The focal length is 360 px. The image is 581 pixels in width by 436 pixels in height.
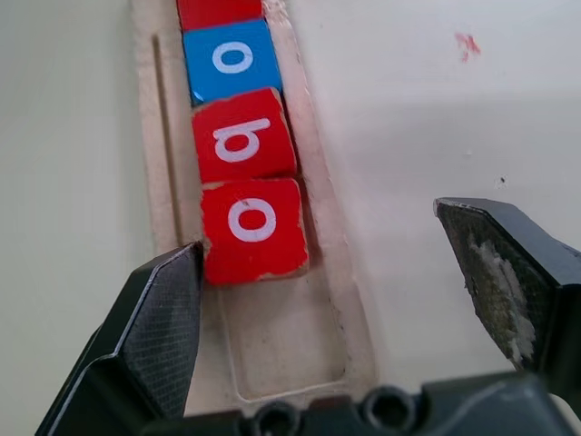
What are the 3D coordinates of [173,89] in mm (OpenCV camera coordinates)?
(-39, -45, 123)

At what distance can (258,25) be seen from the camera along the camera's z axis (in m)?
0.12

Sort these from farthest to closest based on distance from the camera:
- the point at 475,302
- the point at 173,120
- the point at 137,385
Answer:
the point at 173,120, the point at 475,302, the point at 137,385

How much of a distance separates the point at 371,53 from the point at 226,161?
7.5 cm

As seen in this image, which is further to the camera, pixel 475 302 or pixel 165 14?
pixel 165 14

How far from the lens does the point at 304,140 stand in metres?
0.12

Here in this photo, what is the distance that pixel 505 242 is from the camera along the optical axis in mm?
70

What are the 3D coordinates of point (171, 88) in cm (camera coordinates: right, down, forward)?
(-4.0, -4.5, 12.3)

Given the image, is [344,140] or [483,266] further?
[344,140]

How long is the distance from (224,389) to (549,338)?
0.269 feet

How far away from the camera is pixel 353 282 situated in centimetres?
10.8

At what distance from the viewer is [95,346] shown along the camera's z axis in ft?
0.20

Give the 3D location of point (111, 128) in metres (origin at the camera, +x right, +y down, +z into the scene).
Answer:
(-0.062, -0.032, 0.125)

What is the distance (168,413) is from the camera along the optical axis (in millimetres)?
69

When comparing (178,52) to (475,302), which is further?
(178,52)

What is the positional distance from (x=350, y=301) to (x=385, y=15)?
11.5cm

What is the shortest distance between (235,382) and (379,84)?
11.3 centimetres

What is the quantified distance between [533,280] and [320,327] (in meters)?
0.06

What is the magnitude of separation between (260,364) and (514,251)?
0.240 feet

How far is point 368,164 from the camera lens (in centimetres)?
12.3

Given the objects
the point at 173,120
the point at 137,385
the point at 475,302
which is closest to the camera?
the point at 137,385

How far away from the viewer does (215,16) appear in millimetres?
124

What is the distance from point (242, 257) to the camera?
0.10 m
